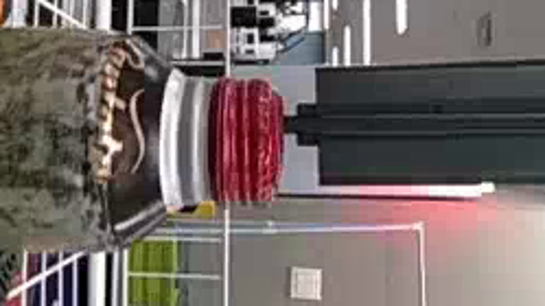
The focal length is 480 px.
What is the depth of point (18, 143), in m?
0.114
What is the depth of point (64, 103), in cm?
11.5
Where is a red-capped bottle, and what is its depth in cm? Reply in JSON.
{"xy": [12, 140], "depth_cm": 11.4}
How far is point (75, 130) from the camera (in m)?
0.113
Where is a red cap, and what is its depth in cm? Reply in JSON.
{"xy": [246, 103], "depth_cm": 12.7}
